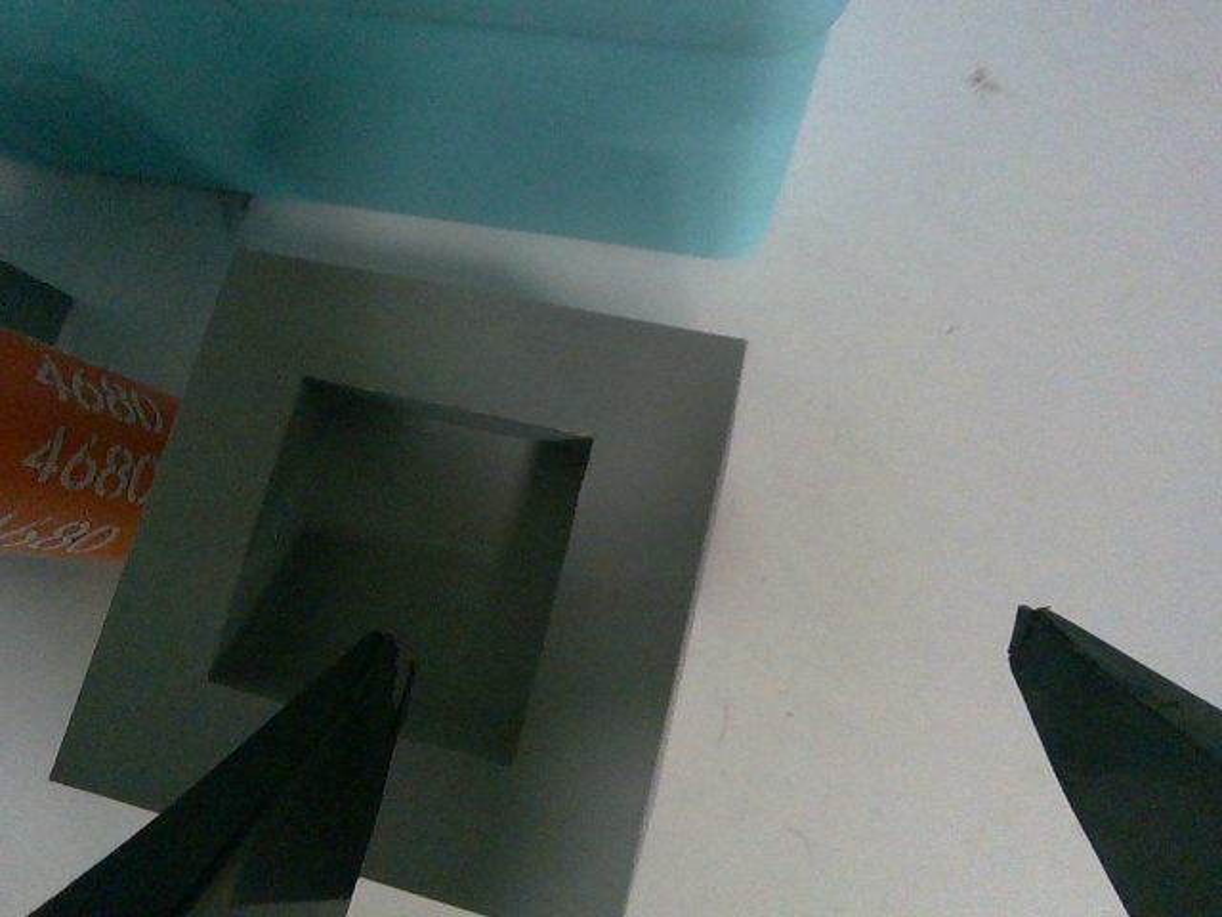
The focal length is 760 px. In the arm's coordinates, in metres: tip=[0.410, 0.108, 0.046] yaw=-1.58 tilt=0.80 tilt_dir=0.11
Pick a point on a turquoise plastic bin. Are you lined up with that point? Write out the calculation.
Turquoise plastic bin: at (421, 115)
Going straight down, the gripper lands at: (674, 641)
Gap right in the picture ≈ -0.052 m
Gap up in the picture ≈ 0.106 m
Picture right, in the arm's axes = (cos(yaw), sin(yaw)) = (cos(-1.58), sin(-1.58)) = (-0.009, -1.000)
Picture up, in the arm's axes = (-sin(yaw), cos(yaw)) = (1.000, -0.009)
Move = gap right × picture right + gap up × picture up = -0.052 × (-0.009, -1.000) + 0.106 × (1.000, -0.009) = (0.106, 0.051) m
Target = tip + move = (0.410, 0.108) + (0.106, 0.051) = (0.516, 0.159) m
Distance to move = √(0.106² + 0.051²) = 0.118 m
Lined up (within 0.02 m)? 0.118 ≥ 0.02, so no
